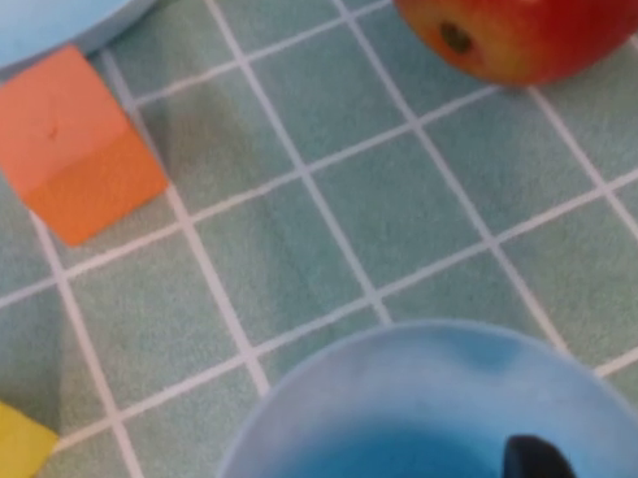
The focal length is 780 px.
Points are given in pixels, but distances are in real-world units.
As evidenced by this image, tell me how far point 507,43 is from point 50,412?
0.561ft

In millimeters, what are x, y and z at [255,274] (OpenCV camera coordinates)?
(-20, 11, 246)

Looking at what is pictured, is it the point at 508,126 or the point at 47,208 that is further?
the point at 508,126

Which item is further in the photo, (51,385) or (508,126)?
(508,126)

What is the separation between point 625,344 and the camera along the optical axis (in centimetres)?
23.2

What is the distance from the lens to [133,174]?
9.41 inches

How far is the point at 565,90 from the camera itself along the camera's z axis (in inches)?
10.62

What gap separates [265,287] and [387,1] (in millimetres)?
119

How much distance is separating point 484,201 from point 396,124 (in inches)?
1.60

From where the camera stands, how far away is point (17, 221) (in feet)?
0.844

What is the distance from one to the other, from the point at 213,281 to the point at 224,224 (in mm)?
20

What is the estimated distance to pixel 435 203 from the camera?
0.255m

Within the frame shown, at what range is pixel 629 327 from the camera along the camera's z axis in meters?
0.234

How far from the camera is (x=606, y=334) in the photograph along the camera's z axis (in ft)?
0.767

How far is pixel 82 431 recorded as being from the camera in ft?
0.744

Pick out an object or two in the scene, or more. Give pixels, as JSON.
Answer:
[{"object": "cup", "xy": [430, 470]}]

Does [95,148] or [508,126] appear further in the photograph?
[508,126]

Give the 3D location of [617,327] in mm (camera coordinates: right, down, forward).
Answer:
(90, 27, 235)
